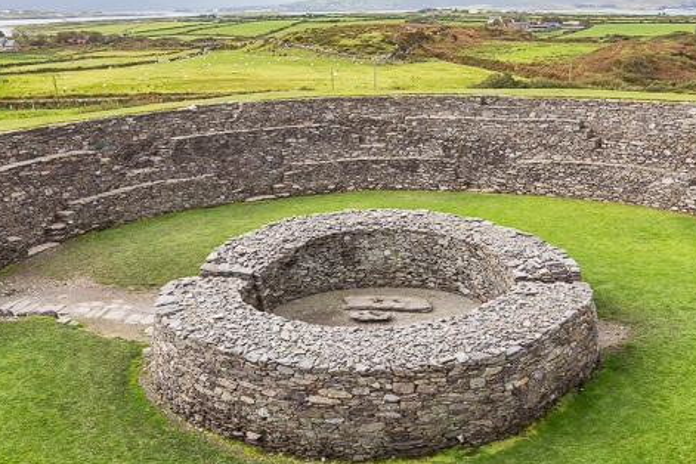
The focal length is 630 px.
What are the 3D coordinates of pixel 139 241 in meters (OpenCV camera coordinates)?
(-7.15, 0.34, 22.23)

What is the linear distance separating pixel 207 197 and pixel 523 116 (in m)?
13.8

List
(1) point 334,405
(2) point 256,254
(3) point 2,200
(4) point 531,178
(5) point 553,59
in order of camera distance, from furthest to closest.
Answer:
(5) point 553,59, (4) point 531,178, (3) point 2,200, (2) point 256,254, (1) point 334,405

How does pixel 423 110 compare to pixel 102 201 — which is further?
pixel 423 110

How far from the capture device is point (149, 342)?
589 inches

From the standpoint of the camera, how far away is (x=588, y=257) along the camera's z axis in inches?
731

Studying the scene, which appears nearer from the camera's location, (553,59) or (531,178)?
(531,178)

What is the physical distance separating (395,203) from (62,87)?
108 feet

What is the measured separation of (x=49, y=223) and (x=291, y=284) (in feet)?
35.0

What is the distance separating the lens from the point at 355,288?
17491mm

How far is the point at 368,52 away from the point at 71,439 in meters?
54.2

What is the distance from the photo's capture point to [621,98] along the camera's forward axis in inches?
1015

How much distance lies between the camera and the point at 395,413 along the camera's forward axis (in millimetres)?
10223

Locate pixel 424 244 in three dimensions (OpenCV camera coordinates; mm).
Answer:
(2079, 339, 16940)

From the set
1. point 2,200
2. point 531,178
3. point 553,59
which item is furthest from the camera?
point 553,59

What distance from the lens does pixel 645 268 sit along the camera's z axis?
17.6m

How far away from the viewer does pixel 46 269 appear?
66.0ft

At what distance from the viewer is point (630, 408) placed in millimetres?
11323

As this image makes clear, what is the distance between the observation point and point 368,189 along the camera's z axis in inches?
1090

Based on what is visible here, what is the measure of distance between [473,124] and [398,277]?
40.3ft

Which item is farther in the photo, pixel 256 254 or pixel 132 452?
pixel 256 254

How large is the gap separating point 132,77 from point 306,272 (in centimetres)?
4097

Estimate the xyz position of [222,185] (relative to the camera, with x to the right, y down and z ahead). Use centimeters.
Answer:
(-519, -193, 2667)
